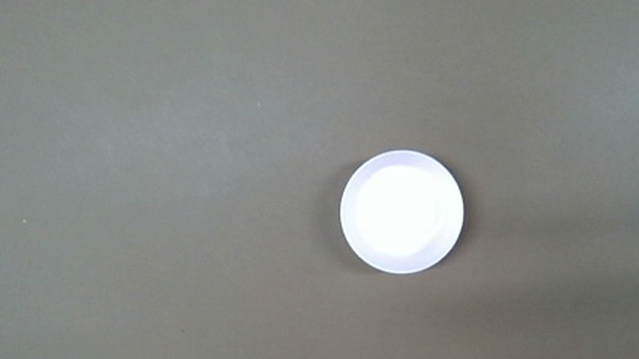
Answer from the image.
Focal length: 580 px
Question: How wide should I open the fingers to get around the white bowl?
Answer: About 12.7 centimetres across.

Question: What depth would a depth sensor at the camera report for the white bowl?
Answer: Around 59.4 centimetres.

